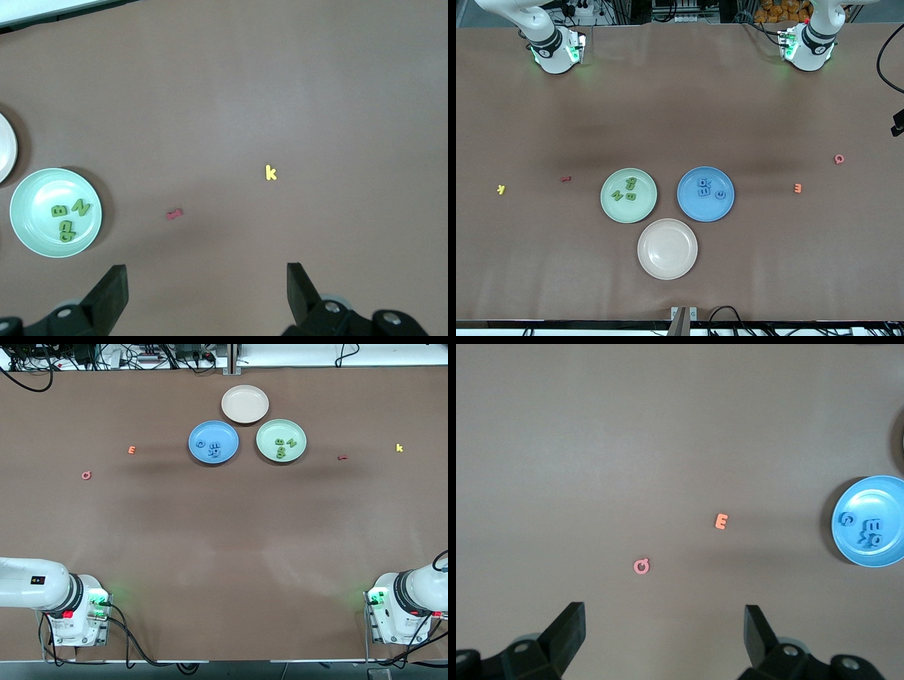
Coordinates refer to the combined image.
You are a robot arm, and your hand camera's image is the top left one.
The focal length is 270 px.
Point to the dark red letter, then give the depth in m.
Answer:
[175, 215], 0.606 m

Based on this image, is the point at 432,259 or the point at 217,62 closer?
the point at 217,62

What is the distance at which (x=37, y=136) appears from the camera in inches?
23.46

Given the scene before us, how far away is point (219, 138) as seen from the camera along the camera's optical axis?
1.971 feet

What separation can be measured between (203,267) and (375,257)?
0.402 m

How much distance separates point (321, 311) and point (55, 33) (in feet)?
2.351

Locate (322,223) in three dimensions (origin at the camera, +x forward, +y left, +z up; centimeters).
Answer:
(61.9, -22.4, -12.3)

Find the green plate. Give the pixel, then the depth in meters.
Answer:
[28, 231], 0.598 meters

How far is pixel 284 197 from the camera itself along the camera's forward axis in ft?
2.010

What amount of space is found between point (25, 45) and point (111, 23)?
194 mm

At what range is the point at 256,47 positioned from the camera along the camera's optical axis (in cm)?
58.7

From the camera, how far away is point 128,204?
1.999ft

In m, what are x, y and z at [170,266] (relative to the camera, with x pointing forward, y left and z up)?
(0.622, 0.127, -0.224)

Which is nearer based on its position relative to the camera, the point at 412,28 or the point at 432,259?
the point at 412,28

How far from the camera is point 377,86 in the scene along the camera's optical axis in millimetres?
597

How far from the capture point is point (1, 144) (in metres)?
0.590

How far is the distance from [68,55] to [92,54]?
0.053 m

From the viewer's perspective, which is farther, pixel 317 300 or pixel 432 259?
pixel 432 259

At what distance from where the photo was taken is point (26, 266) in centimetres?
61.7
